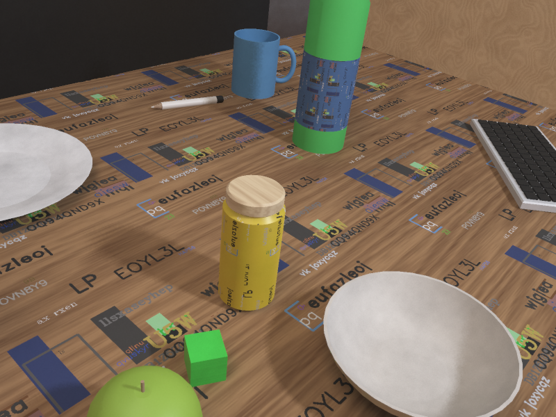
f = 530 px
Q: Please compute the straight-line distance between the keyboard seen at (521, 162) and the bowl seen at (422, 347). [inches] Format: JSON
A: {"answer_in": 19.1}
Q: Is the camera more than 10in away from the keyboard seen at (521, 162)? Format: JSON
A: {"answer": true}
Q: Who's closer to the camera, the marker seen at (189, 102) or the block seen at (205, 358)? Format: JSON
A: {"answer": "block"}
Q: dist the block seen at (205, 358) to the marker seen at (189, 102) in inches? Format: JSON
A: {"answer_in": 23.9}
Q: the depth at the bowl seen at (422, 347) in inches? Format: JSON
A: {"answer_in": 20.9}
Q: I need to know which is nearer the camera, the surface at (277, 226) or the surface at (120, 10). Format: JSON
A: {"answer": "surface at (277, 226)"}
